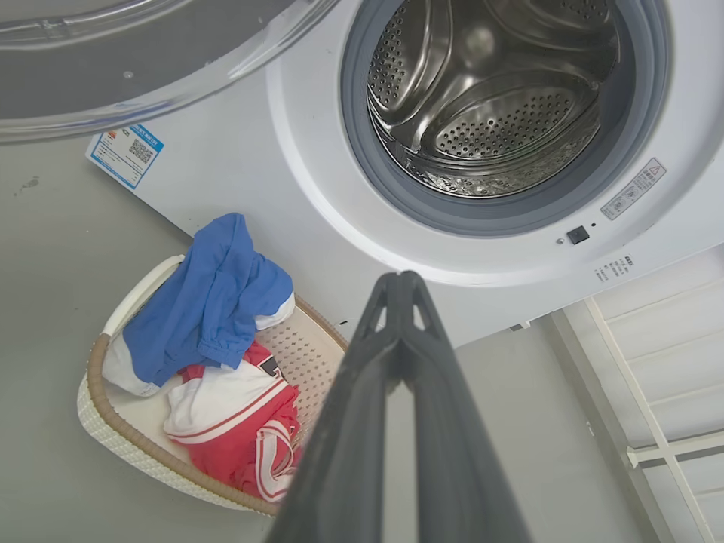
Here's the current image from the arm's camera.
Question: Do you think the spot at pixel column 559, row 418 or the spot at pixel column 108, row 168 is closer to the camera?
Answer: Closer: the spot at pixel column 108, row 168

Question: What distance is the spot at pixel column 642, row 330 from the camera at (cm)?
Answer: Maybe 166.4 cm.

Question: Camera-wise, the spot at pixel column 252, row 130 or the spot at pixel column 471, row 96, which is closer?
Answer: It looks like the spot at pixel column 252, row 130 is nearer.

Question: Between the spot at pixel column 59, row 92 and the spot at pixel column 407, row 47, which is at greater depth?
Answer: I think the spot at pixel column 407, row 47.

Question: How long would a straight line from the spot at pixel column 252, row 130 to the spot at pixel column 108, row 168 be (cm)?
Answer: Around 24.2 cm, point to point.

